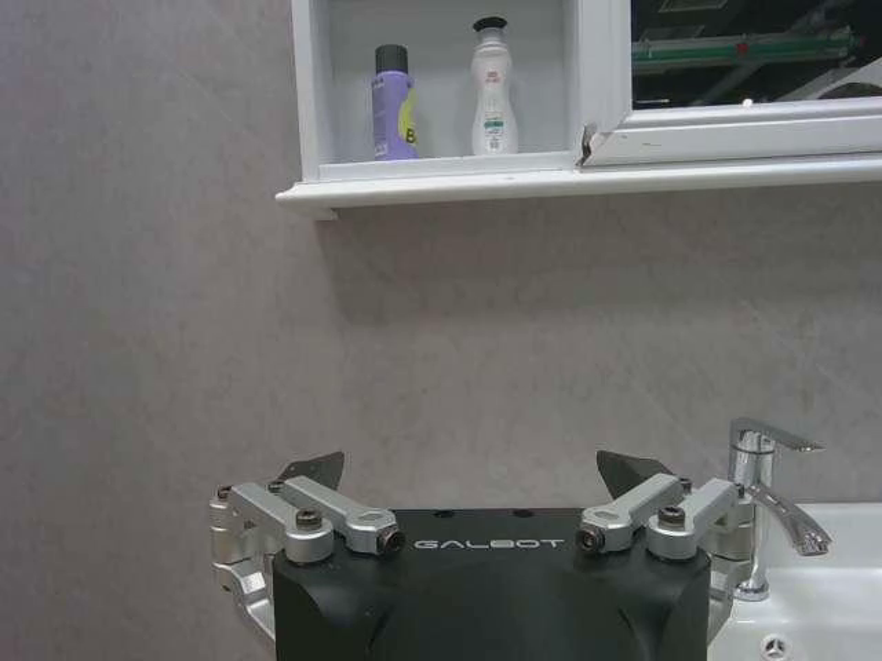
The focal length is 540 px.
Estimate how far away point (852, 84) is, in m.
0.56
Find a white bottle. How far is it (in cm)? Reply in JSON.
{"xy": [494, 131], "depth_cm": 56.3}
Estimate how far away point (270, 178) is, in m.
0.65
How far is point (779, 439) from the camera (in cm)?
48.4
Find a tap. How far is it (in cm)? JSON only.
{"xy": [754, 441], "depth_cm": 54.4}
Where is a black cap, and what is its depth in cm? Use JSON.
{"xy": [390, 55], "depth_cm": 55.4}
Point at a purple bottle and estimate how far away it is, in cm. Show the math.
Position in the image: (393, 86)
Opposite edges: (389, 44), (396, 158)
Size in the image = sqrt((396 - 389)^2 + (158 - 44)^2) = 114 px
True size: about 11.9 cm
Distance = focal length * true size / size in the image = 540 * 11.9 / 114 = 56.4 cm
